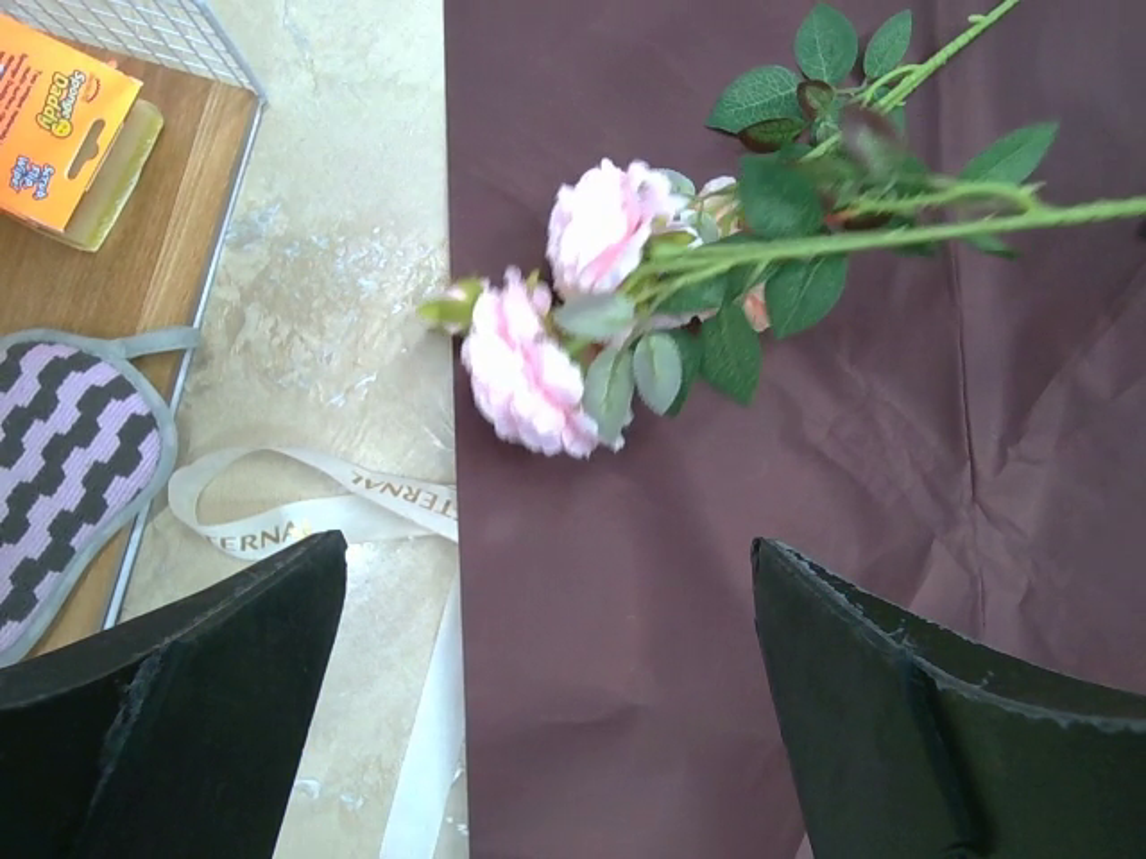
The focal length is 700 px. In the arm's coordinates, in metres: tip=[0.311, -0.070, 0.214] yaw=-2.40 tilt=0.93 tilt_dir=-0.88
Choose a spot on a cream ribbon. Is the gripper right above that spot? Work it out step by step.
Cream ribbon: pixel (380, 509)
Spot straight below the gripper: (536, 517)
Offset right in the picture: about -0.075 m
Offset up in the picture: about 0.005 m
Picture right, in the arm's axes = (cos(yaw), sin(yaw)) = (cos(-2.40), sin(-2.40)) = (-0.737, -0.675)
Picture up, in the arm's axes = (-sin(yaw), cos(yaw)) = (0.675, -0.737)
Move = offset right * picture right + offset up * picture up = -0.075 * (-0.737, -0.675) + 0.005 * (0.675, -0.737) = (0.059, 0.047) m
New position = tip + move = (0.311, -0.070) + (0.059, 0.047) = (0.370, -0.023) m
Length of the move = sqrt(0.059^2 + 0.047^2) = 0.075 m
Lined up (within 0.02 m)? 0.075 >= 0.02, so no
